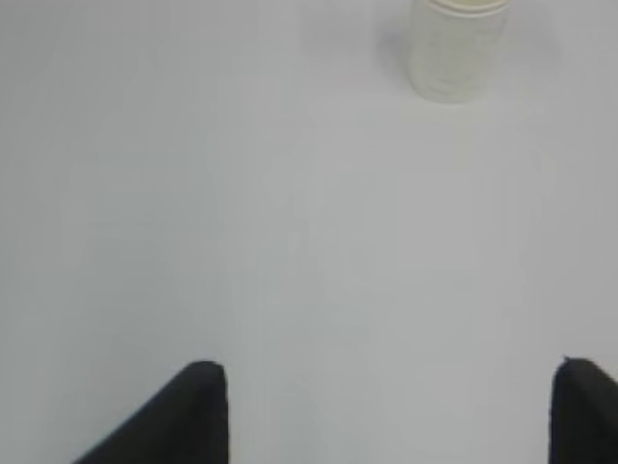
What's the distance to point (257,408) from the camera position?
0.370 meters.
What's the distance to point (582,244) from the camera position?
0.428 meters.
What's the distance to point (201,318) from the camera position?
0.401 meters.
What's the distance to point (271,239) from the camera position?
0.431 meters.
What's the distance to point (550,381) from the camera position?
0.372 meters.
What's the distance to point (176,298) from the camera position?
0.409 meters.
